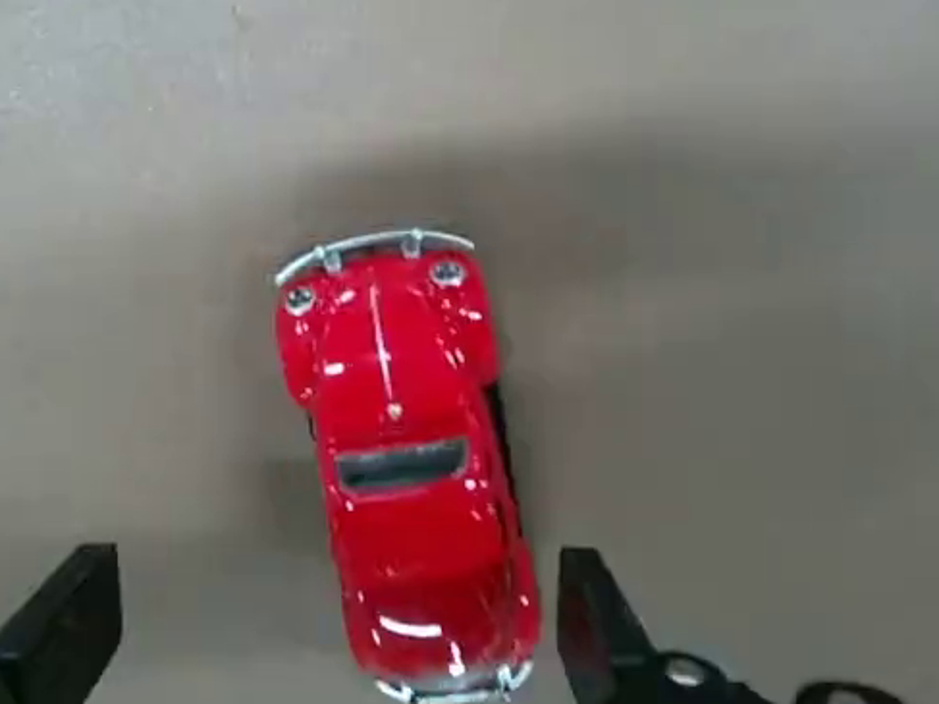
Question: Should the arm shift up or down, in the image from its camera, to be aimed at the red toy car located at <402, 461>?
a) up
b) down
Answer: a)

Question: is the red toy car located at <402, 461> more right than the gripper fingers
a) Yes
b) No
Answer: a)

